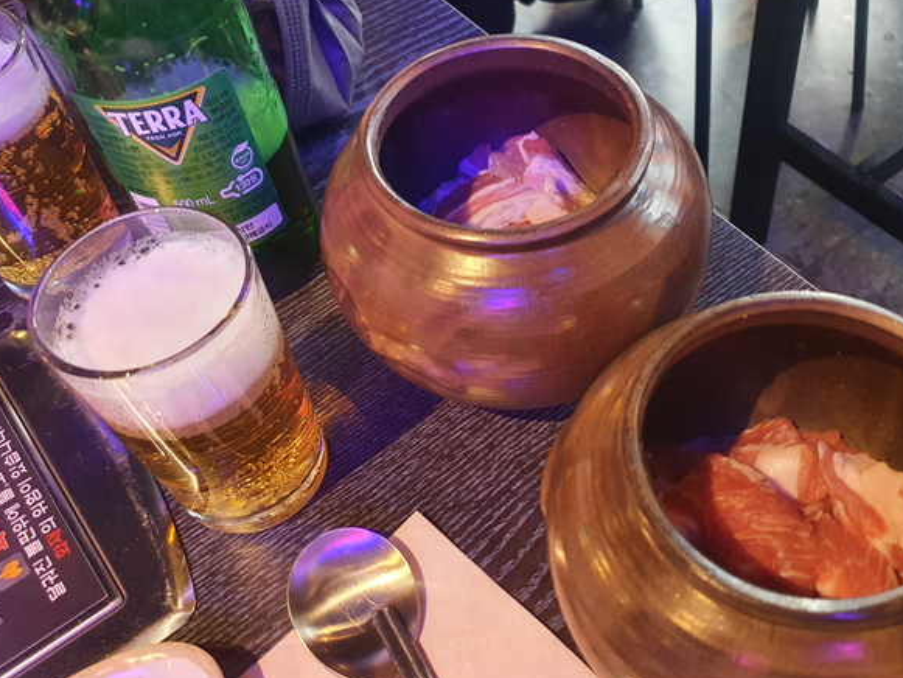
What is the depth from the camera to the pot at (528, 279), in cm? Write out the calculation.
Edge pixels: (319, 221), (711, 221)
Physical size across the line of sight: about 16.3 cm
Size in the image = 711 - 319 = 392 px
Focal length: about 930 px
Depth = focal length * physical size / size in the image = 930 * 16.3 / 392 = 38.7 cm
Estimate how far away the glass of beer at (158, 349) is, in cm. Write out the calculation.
Edge pixels: (81, 237), (320, 484)
Physical size across the line of sight: about 12.3 cm
Size in the image = sqrt((320 - 81)^2 + (484 - 237)^2) = 344 px
Depth = focal length * physical size / size in the image = 930 * 12.3 / 344 = 33.3 cm
